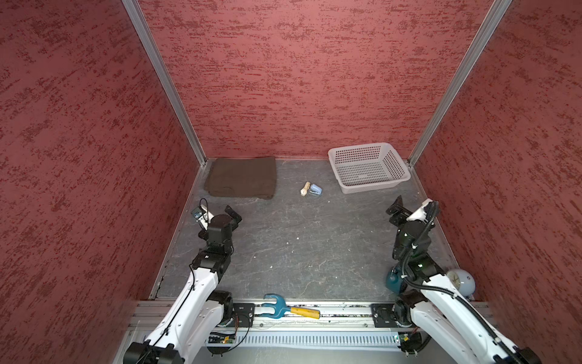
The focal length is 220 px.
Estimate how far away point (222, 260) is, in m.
0.59
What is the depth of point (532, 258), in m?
0.63
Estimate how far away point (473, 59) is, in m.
0.84
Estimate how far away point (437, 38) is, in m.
0.80
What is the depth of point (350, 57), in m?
0.85
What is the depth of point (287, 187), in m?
1.11
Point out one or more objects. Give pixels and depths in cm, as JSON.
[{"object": "white plastic basket", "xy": [379, 163], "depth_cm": 121.4}, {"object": "blue yellow garden fork", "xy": [282, 310], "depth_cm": 74.8}]
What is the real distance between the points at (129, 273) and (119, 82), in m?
0.62
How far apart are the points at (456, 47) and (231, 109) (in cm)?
94.9
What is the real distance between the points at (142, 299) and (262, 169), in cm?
73.5
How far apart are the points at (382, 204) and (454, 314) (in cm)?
60.2
